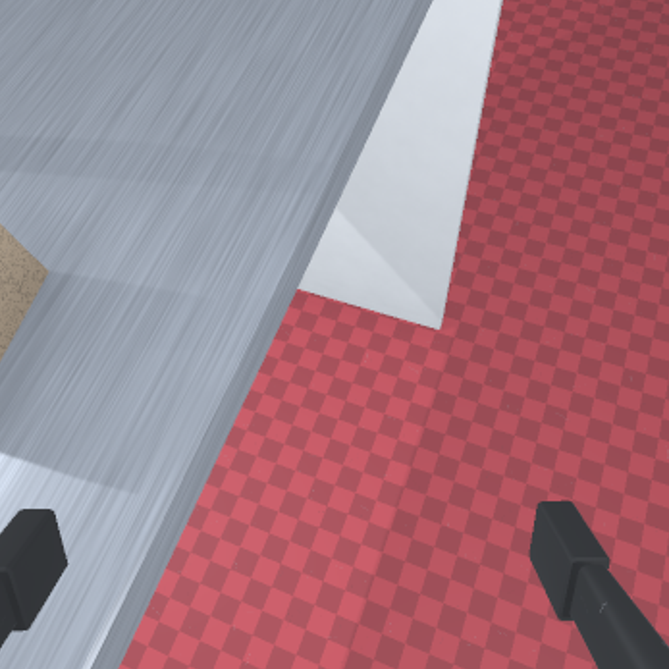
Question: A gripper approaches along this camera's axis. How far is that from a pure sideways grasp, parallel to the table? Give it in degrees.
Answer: 62

